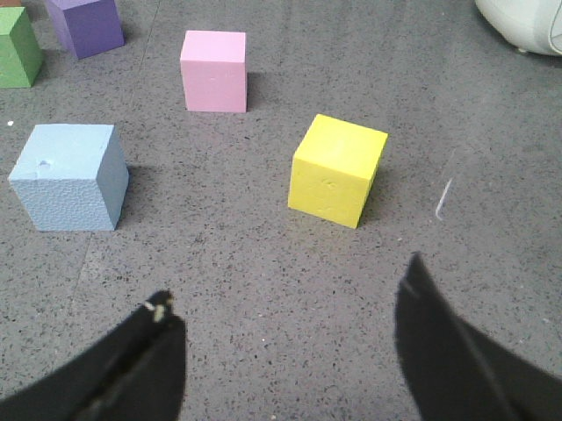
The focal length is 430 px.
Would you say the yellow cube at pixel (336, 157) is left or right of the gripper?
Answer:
right
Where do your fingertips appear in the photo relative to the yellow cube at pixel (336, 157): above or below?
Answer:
below
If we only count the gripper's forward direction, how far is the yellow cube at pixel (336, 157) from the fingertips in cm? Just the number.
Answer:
22.4
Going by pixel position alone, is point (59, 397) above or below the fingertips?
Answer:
below
